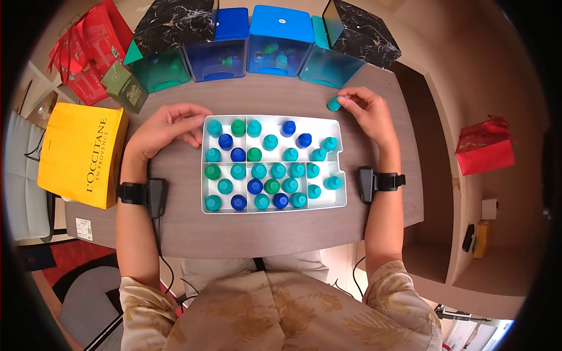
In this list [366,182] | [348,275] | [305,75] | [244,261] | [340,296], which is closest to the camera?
[340,296]

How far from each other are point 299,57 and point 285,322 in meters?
0.545

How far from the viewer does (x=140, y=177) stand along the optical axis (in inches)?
9.48

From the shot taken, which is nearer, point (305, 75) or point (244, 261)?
point (305, 75)

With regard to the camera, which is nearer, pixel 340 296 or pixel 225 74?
pixel 340 296

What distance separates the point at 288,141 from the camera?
1.113ft

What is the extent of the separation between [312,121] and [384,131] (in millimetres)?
145

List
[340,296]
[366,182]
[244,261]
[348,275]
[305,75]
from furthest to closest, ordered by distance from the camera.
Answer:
1. [348,275]
2. [244,261]
3. [305,75]
4. [366,182]
5. [340,296]

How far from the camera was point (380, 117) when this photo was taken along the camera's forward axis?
29.1 centimetres

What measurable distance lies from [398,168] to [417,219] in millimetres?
239

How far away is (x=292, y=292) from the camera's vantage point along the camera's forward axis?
0.315 metres

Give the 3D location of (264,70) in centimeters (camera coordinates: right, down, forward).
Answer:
(-3.6, -23.0, 35.6)

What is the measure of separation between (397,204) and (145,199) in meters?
0.469

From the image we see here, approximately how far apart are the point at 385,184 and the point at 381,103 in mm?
158

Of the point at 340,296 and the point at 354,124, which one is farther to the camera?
the point at 354,124

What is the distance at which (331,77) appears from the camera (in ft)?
1.258

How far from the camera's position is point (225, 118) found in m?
0.320

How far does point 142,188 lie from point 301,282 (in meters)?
0.369

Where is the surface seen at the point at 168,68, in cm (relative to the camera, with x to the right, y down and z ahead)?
(-25.7, -24.0, 30.0)

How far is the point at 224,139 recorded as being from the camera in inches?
11.21

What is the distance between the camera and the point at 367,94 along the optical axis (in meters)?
0.299

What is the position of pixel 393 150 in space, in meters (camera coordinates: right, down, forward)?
(0.217, -0.044, 0.294)

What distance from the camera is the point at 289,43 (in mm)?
348
